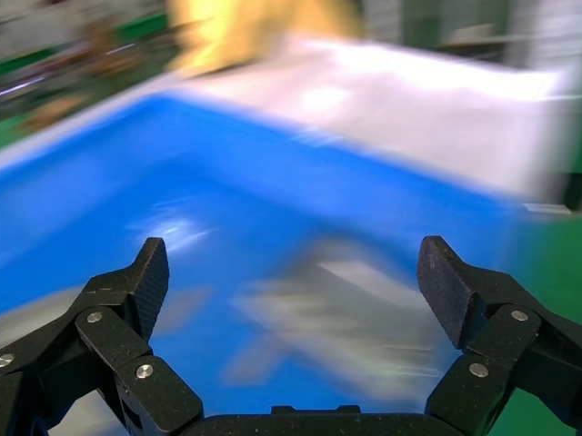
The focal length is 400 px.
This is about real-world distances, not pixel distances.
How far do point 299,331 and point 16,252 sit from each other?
0.860ft

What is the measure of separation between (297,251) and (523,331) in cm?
23.9

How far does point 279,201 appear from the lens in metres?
0.380

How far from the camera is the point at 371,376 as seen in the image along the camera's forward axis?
252 mm

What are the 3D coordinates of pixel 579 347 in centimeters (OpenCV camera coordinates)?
(7.0, 3.2, 10.0)

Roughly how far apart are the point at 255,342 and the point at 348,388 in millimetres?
69

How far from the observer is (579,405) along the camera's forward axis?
10.2 centimetres

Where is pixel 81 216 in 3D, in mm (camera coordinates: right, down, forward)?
(-204, -1, 371)

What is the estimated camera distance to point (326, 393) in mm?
245

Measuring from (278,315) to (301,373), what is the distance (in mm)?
47

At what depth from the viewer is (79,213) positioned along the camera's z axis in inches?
14.58

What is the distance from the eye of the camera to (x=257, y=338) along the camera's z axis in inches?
10.85

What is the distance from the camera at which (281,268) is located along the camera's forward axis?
322 mm

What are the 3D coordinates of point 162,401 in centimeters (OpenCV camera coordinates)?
(-2.6, 3.7, 7.8)

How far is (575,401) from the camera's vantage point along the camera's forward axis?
0.102m

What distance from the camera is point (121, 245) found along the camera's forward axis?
34.5 cm

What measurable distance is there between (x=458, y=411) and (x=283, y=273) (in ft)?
0.799
